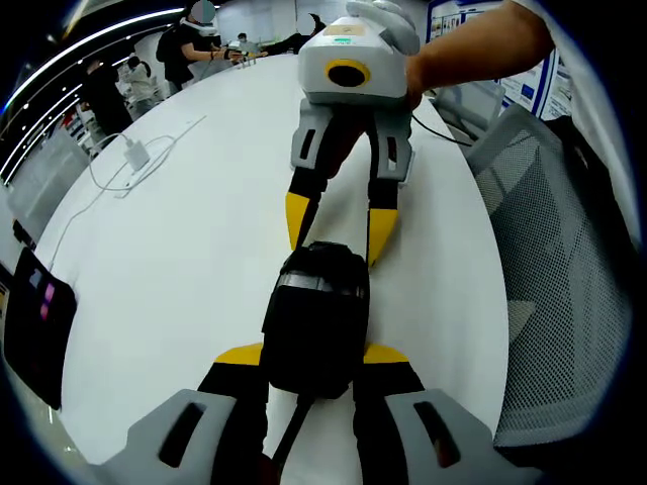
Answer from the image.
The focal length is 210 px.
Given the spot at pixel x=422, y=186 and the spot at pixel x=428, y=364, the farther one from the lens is the spot at pixel x=422, y=186.
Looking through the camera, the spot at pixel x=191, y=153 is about 31.7 centimetres away.
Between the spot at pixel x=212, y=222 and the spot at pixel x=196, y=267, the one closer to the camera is the spot at pixel x=196, y=267.
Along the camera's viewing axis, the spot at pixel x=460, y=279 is 18.0 centimetres out.
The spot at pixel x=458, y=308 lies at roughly 16.5 centimetres from the camera.
